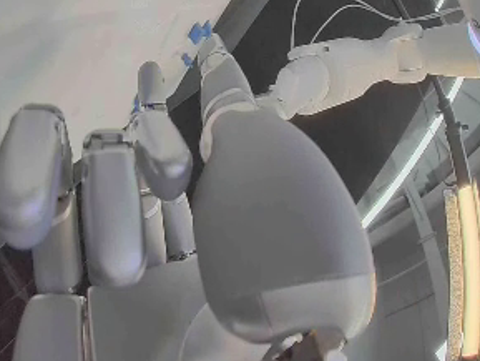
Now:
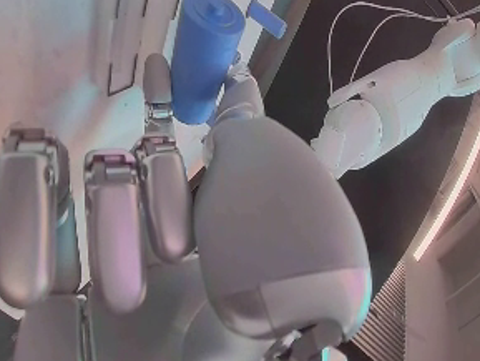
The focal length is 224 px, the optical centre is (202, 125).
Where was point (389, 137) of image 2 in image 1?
[335, 93]
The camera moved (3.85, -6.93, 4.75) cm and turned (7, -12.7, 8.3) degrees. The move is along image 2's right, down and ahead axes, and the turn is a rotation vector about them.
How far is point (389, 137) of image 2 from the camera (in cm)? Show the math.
In image 1: (335, 93)
Lens distortion: too large to triangulate
Estimated depth ≈ 28.3 cm
